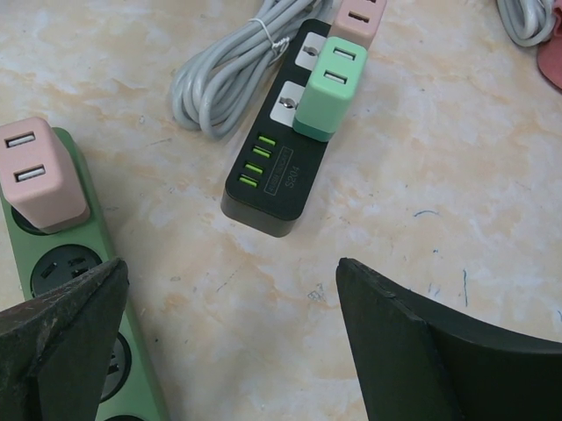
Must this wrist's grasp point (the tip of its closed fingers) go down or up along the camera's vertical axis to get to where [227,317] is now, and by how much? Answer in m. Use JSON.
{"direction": "down", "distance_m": 0.042}

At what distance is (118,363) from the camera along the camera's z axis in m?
0.176

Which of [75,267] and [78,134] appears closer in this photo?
[75,267]

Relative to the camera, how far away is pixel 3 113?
240mm

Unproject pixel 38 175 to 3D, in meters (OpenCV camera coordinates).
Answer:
(-0.105, -0.015, 0.154)

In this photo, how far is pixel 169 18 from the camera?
0.296 metres

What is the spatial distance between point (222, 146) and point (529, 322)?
0.769 ft

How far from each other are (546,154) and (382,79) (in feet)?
0.463

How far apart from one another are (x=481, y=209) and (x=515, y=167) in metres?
0.052

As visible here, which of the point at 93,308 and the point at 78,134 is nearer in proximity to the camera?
the point at 93,308

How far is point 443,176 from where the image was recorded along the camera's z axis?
11.44 inches

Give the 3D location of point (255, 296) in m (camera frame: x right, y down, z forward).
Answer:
(-0.016, 0.052, 0.231)

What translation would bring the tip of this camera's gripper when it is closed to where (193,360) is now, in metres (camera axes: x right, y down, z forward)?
(-0.032, 0.064, 0.063)

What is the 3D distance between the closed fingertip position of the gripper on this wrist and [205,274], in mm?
88

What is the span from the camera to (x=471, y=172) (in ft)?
0.973

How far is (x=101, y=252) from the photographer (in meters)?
0.194

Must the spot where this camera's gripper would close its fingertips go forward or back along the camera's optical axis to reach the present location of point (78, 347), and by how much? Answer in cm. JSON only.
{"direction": "back", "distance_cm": 5.0}

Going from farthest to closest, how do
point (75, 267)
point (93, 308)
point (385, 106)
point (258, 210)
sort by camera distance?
point (385, 106), point (258, 210), point (75, 267), point (93, 308)

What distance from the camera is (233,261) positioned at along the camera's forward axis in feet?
0.773

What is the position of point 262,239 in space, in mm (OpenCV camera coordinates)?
(-12, 18, 245)

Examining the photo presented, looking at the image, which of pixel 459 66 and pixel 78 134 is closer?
pixel 78 134

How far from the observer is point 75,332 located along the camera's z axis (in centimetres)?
9.5

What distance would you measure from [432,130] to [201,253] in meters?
0.201

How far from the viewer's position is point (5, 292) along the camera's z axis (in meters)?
0.202

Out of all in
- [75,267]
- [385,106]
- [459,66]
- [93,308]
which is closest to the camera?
[93,308]

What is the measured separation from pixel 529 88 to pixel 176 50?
295mm

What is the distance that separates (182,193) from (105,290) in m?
0.132
